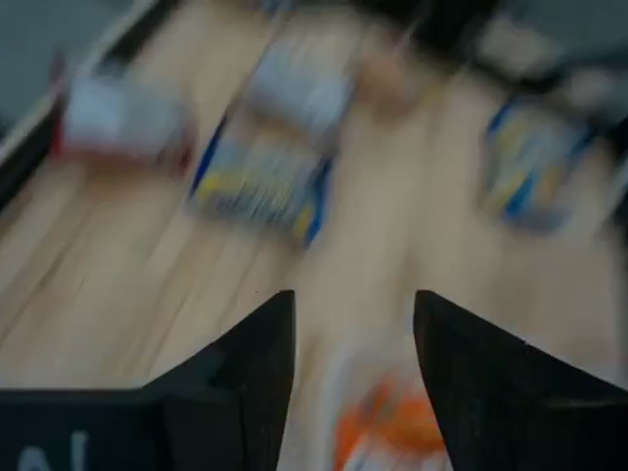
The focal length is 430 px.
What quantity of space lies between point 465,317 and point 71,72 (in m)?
0.440

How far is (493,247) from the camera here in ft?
1.786

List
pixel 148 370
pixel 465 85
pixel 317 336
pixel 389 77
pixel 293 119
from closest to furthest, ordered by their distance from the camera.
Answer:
pixel 148 370 < pixel 317 336 < pixel 293 119 < pixel 389 77 < pixel 465 85

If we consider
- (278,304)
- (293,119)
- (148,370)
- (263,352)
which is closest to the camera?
(263,352)

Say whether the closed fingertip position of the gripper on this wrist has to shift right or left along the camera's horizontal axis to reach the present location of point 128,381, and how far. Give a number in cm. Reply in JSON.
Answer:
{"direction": "left", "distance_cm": 16.5}

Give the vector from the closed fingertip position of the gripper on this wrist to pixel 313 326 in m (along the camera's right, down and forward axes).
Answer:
(-0.013, 0.070, 0.311)

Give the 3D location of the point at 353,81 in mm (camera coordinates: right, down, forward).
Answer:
(56, -217, 599)

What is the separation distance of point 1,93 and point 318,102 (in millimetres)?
1348

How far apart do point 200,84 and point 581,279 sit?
563 millimetres

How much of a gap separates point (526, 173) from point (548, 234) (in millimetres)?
93

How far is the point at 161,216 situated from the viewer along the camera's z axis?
1.381 ft

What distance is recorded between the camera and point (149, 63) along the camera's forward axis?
50.1 centimetres

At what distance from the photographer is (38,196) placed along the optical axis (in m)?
0.391

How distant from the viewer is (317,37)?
24.29 inches

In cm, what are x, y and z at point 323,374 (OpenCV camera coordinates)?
(0.9, 13.3, 40.2)

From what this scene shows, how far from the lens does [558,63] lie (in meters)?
0.680

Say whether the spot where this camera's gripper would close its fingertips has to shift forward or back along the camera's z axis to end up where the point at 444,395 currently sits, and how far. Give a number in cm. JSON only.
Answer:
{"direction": "back", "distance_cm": 2.3}

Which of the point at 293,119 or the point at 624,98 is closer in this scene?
the point at 293,119

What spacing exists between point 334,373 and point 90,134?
31.6 centimetres

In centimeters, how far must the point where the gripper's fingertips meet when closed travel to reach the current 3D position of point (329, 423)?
31.4

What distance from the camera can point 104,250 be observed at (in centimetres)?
38.8

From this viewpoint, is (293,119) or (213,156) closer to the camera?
(213,156)

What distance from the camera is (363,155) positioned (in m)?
0.543

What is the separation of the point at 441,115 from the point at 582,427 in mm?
632

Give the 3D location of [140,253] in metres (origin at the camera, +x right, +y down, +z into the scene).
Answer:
(-0.162, 0.017, 0.398)

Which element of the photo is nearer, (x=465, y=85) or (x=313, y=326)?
(x=313, y=326)

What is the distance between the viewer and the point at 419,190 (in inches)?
21.54
